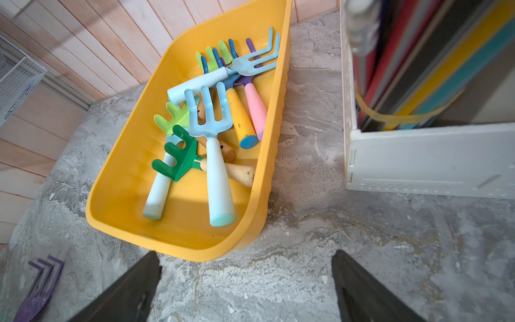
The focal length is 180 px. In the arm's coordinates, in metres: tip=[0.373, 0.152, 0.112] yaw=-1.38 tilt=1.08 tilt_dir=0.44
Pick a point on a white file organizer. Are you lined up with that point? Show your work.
White file organizer: pixel (451, 160)
Where the gripper would land if it went straight down: (292, 270)
Offset right in the picture: about 0.119 m
Offset up in the picture: about 0.051 m
Picture right, in the arm's axes = (cos(yaw), sin(yaw)) = (cos(-1.38), sin(-1.38)) = (0.190, -0.982)
Picture up, in the arm's axes = (-sin(yaw), cos(yaw)) = (0.982, 0.190)
Move = offset right * picture right + offset up * picture up = 0.119 * (0.190, -0.982) + 0.051 * (0.982, 0.190) = (0.073, -0.107) m
New position = tip + move = (0.373, 0.152) + (0.073, -0.107) = (0.446, 0.045) m
Length of the move = sqrt(0.073^2 + (-0.107)^2) = 0.130 m
Lined up (within 0.02 m)? 0.130 >= 0.02, so no
